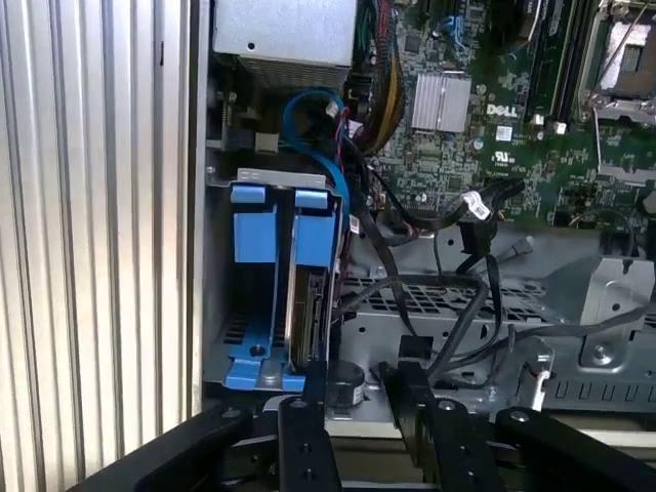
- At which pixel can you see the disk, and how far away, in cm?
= x=305, y=297, 22.4 cm
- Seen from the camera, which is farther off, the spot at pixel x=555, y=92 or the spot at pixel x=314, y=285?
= spot at pixel x=555, y=92
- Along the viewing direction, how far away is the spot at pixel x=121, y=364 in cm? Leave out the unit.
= 39.3
